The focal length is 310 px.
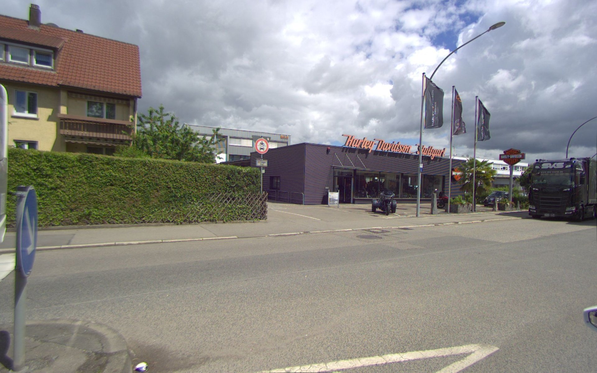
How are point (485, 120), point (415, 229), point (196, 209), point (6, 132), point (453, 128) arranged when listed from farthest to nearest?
point (485, 120)
point (453, 128)
point (415, 229)
point (196, 209)
point (6, 132)

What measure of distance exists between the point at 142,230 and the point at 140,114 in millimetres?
12966

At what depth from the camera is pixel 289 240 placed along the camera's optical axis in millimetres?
8281

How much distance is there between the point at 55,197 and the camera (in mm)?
8359

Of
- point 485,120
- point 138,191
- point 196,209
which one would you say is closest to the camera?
point 138,191

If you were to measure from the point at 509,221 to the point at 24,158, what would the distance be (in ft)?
62.7

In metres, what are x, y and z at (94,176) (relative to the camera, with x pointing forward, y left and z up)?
(8.75, 5.90, 0.33)

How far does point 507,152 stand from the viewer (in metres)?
27.4

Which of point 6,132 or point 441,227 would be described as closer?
point 6,132

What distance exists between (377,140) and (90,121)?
20222 millimetres

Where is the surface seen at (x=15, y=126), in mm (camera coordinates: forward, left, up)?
(4164, 3883, 818)

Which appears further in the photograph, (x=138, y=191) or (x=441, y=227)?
(x=441, y=227)

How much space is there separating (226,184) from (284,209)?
575 cm

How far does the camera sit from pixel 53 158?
8306 mm

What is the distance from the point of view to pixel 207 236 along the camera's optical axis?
8.26 m

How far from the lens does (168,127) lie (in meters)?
21.8

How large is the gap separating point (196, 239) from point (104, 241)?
6.59ft

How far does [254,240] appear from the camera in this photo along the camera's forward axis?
26.5 feet

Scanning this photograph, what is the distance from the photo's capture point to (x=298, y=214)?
1424 cm

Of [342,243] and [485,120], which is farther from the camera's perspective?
[485,120]

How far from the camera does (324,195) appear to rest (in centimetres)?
2313

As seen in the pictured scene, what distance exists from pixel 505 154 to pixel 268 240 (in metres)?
27.5

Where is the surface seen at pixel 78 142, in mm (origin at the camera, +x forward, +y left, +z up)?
(18791, 13666, 2733)
